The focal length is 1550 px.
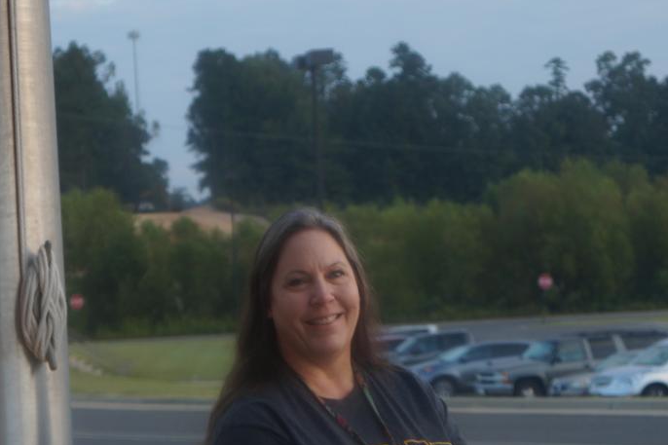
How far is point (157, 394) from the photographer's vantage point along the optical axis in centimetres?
2749

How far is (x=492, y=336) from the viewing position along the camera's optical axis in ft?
198

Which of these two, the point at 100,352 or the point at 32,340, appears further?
the point at 100,352

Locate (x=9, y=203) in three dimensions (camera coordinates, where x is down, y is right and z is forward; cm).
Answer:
(-4, -67, 317)

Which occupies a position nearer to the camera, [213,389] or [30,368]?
[30,368]

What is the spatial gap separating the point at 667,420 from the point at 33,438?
1565 centimetres

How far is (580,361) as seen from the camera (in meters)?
33.5

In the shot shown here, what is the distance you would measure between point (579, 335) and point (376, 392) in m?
32.7

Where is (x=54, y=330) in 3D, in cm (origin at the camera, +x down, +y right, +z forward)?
(23, -59, 324)

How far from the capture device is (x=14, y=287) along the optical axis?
318cm

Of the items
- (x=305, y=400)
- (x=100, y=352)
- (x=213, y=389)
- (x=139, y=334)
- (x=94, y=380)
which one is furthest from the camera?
(x=139, y=334)

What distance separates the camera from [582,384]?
31.8 m

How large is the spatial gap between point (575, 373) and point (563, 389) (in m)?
0.76

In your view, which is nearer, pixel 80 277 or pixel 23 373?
pixel 23 373

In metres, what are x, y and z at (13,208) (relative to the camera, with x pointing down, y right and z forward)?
(-0.03, -0.66, 3.18)

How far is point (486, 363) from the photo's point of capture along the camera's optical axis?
33279 millimetres

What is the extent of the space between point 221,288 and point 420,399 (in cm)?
7659

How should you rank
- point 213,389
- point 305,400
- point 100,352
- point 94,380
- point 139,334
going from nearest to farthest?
point 305,400, point 213,389, point 94,380, point 100,352, point 139,334

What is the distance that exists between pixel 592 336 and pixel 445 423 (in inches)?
1296

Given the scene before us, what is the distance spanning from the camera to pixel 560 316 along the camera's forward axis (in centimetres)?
7760

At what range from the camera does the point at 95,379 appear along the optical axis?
124ft

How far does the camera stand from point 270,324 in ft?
10.4

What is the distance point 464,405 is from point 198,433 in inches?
231
